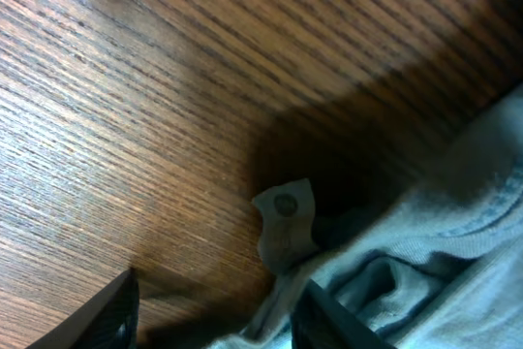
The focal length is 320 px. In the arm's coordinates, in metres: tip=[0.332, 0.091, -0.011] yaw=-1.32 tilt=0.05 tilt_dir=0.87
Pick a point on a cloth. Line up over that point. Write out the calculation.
Cloth: pixel (425, 275)
Where the gripper would land: (213, 281)
Offset right in the image ≈ 0.058 m
Offset up in the image ≈ 0.011 m
Image right, in the arm's axes = (cos(yaw), sin(yaw)) = (cos(-1.32), sin(-1.32)) = (0.248, -0.969)
Image up, in the arm's axes = (-sin(yaw), cos(yaw)) = (0.969, 0.248)
Move = offset right × image right + offset up × image up = 0.058 × (0.248, -0.969) + 0.011 × (0.969, 0.248) = (0.025, -0.053) m
New position = tip + move = (0.332, 0.091) + (0.025, -0.053) = (0.357, 0.038) m
Distance to move = √(0.025² + (-0.053)²) = 0.059 m
Already lined up (within 0.02 m)? 0.059 ≥ 0.02, so no
